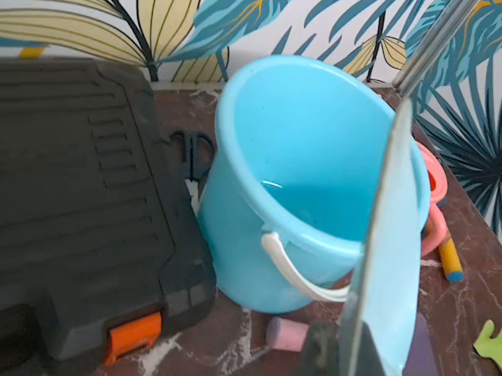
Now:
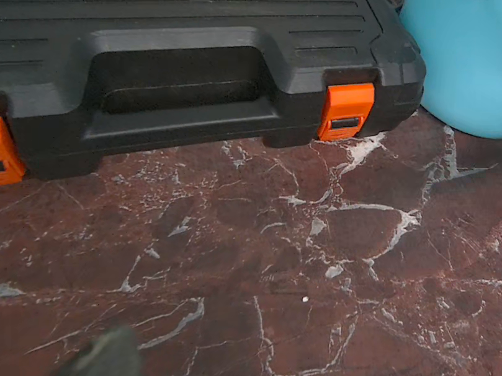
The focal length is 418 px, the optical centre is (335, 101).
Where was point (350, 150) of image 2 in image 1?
[143, 361]
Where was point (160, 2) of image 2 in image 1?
out of view
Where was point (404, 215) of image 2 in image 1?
out of view
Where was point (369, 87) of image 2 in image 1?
[156, 318]
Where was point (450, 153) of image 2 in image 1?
[245, 335]
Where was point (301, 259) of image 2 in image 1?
out of view
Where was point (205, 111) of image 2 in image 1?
out of view
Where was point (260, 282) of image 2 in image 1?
out of view
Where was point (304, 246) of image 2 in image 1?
out of view
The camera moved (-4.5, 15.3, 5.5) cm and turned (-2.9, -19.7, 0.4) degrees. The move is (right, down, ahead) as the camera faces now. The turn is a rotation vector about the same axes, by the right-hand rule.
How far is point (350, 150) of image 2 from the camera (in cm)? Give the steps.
Match in image 1: (143, 361)
Lens distortion: small, but non-square pixels can throw off triangulation
Depth ≈ 35.2 cm
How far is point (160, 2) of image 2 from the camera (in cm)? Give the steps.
Match in image 1: out of view, so can't triangulate
Depth ≈ 29.2 cm
